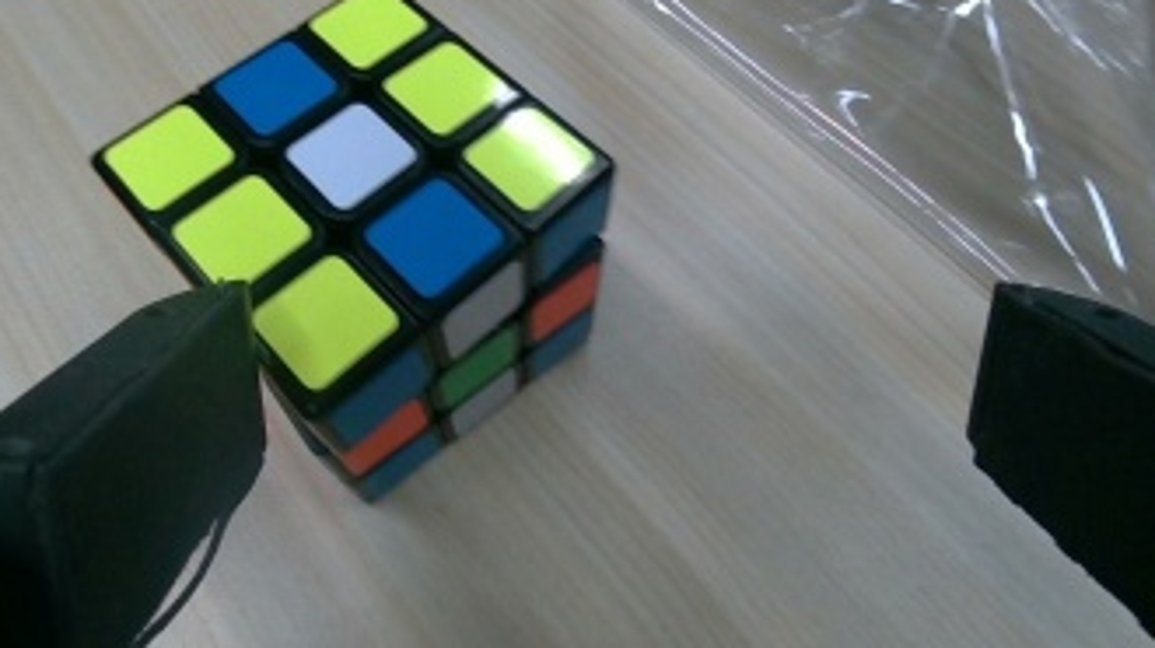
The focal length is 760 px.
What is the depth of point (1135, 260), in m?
0.170
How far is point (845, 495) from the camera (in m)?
0.145
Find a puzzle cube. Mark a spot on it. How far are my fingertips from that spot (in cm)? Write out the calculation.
Where the fingertips would meet: at (608, 299), depth ≈ 11.2 cm
Puzzle cube: at (362, 176), depth ≈ 11.0 cm
Ahead = object depth - fingertip depth = 11.0 - 11.2 = -0.2 cm
Right of the fingertips ≈ -3.6 cm
Down from the fingertips ≈ -1.8 cm
Total distance = sqrt(ahead^2 + right^2 + down^2) = sqrt((-0.2)^2 + (-3.6)^2 + (-1.8)^2) = 4.0 cm
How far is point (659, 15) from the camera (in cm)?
20.5
